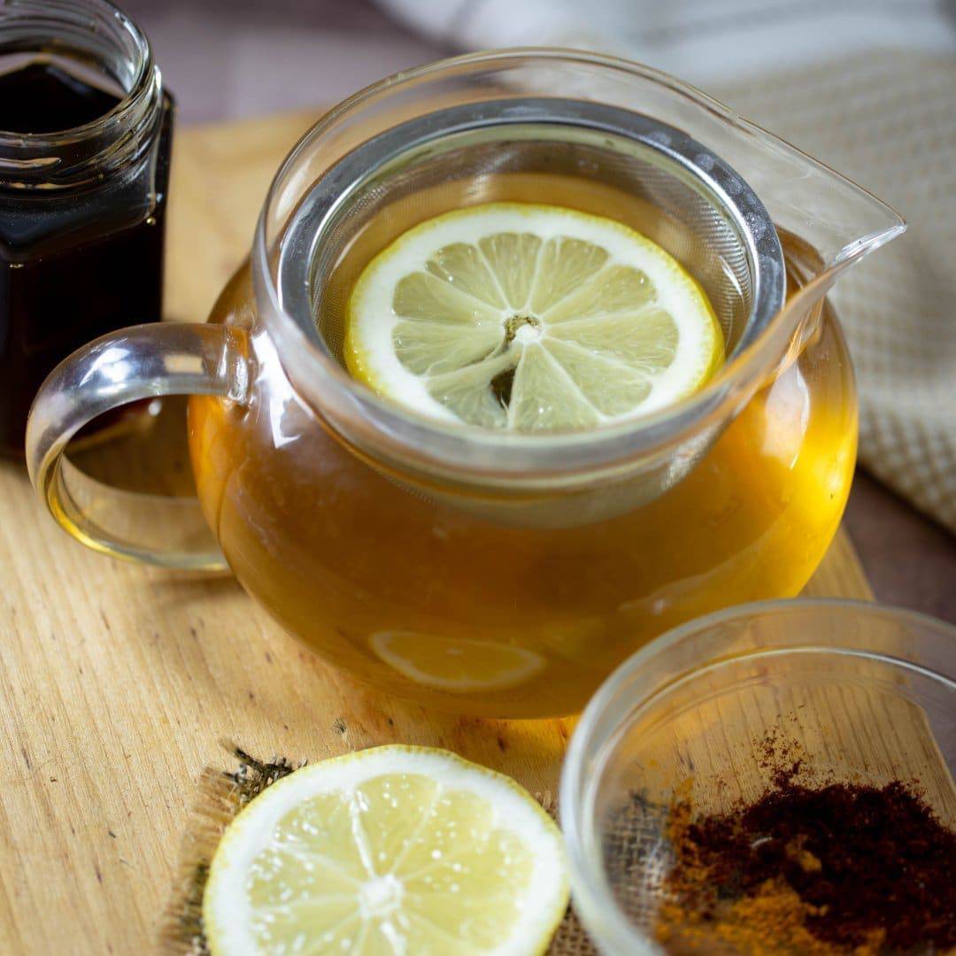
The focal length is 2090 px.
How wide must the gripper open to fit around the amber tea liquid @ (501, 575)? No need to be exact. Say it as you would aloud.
ten centimetres
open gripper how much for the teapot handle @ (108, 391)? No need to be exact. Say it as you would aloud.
four centimetres
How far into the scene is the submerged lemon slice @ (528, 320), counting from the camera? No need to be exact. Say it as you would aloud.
thirty-four centimetres
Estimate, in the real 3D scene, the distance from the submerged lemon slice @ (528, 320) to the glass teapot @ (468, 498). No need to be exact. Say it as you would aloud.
four centimetres
